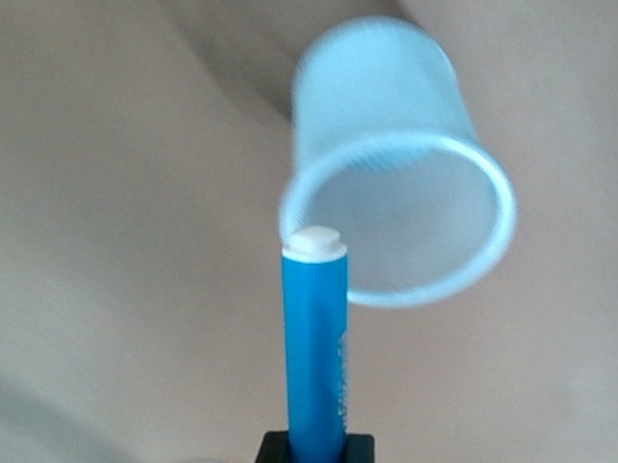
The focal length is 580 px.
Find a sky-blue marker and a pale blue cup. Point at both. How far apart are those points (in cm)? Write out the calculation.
Sky-blue marker: at (317, 376), depth ≈ 13.3 cm
Pale blue cup: at (395, 167), depth ≈ 30.9 cm
Gap across the image ≈ 8.1 cm
Depth gap = 30.9 − 13.3 = 17.6 cm
Straight-line distance = √(gap across the image² + depth gap²) = √(8.1² + 17.6²) = 19.4 cm
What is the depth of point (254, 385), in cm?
46.7
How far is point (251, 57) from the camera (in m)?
0.270
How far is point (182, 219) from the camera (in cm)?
33.6
